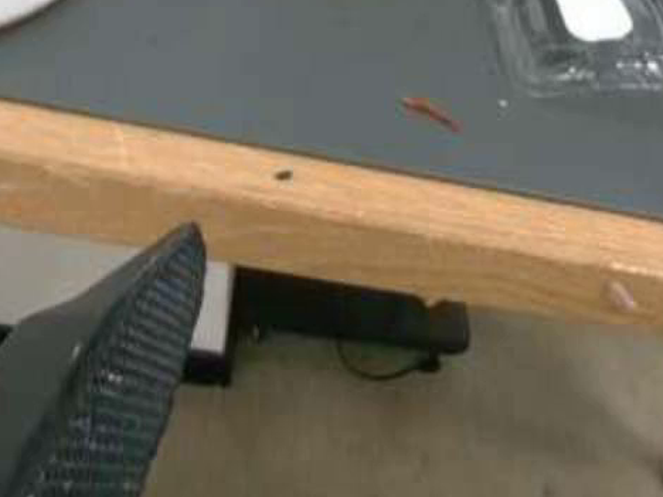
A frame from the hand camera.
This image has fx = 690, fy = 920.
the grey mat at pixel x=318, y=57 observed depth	11.9 inches
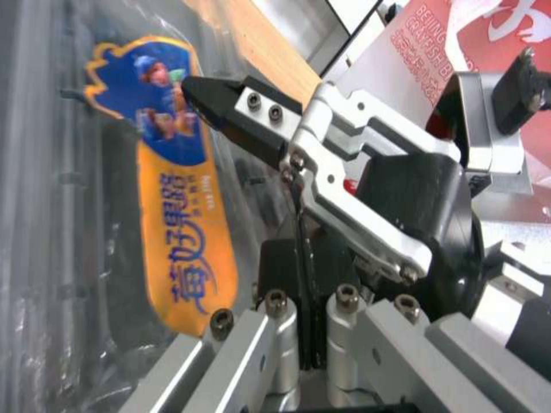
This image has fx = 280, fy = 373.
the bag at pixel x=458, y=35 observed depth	8.2 inches
